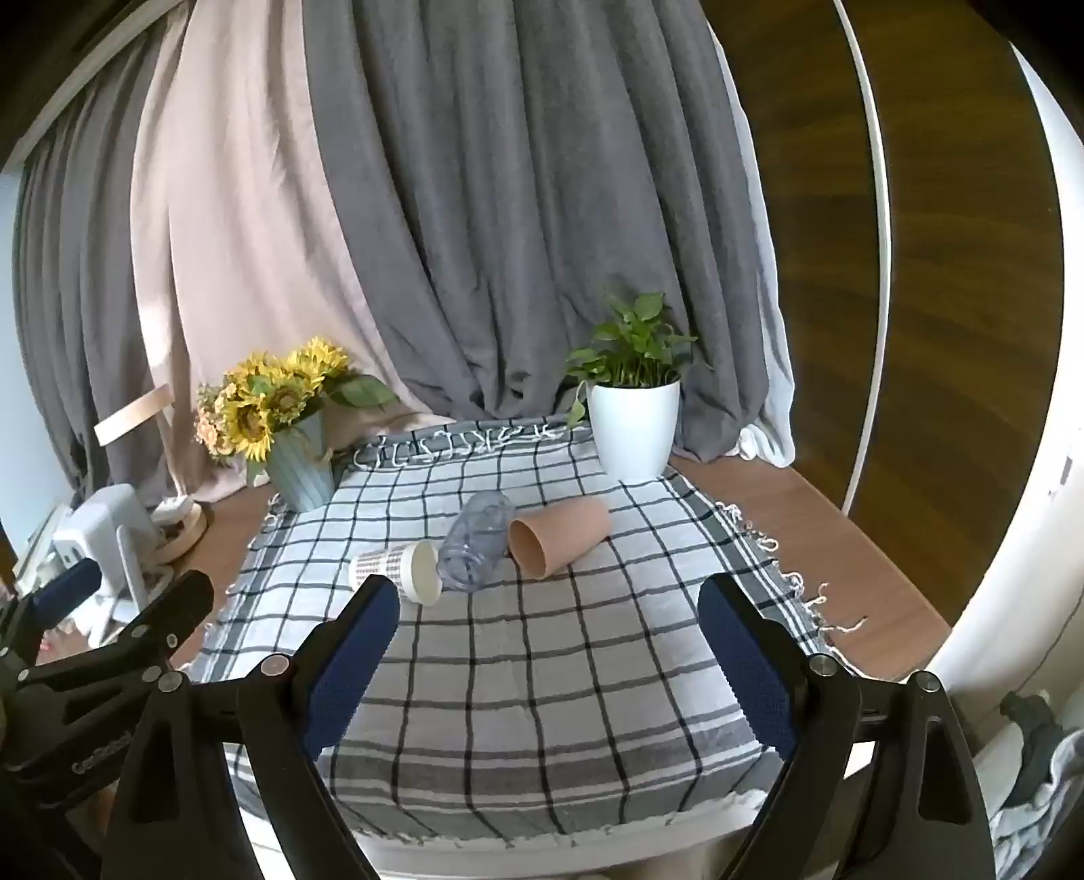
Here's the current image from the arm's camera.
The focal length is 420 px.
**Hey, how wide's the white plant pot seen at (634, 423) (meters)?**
I'd say 0.123 meters.

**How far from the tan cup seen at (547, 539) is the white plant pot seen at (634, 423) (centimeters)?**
Around 23.0 centimeters, point to point.

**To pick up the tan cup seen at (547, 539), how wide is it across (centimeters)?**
Around 7.0 centimeters, I'd say.

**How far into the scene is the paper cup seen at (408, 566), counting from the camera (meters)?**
0.411 meters, roughly.

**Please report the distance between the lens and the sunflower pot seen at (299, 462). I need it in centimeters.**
The camera is 59.3 centimeters from the sunflower pot seen at (299, 462).

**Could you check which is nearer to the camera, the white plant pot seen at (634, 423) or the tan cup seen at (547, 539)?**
Pretty sure it's the tan cup.

